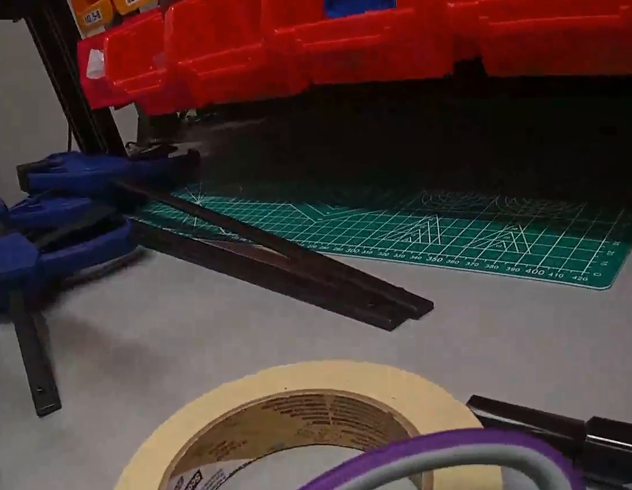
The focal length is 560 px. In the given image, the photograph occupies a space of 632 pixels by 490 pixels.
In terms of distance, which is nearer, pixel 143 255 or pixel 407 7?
pixel 407 7

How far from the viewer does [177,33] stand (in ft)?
1.279

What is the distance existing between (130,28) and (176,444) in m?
0.395

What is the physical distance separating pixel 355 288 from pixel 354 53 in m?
0.119

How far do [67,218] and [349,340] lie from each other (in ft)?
1.083

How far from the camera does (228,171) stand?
0.557 m

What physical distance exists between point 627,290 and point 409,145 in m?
0.258

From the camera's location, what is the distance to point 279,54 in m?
0.329

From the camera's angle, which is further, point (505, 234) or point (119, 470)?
point (505, 234)

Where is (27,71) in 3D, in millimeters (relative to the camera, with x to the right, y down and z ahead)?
(-806, -530, 1545)

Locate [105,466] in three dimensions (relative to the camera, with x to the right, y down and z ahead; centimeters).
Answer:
(-8.3, 8.9, 20.7)

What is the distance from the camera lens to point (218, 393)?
20.0cm

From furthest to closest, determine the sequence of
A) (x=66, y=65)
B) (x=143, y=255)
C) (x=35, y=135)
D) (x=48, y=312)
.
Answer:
(x=35, y=135), (x=66, y=65), (x=143, y=255), (x=48, y=312)

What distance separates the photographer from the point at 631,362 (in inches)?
8.09

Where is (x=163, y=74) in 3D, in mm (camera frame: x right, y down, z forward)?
(-106, -127, 411)

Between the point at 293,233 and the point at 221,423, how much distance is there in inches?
8.09

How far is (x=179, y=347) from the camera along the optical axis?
282mm

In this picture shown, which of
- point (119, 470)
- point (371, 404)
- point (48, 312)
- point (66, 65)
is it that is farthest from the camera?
point (66, 65)

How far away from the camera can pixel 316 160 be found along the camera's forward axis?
507 millimetres

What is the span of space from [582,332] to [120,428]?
0.636 ft

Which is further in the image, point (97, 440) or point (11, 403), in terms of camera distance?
point (11, 403)

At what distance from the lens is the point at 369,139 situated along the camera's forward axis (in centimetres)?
52.1

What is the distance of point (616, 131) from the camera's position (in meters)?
0.406
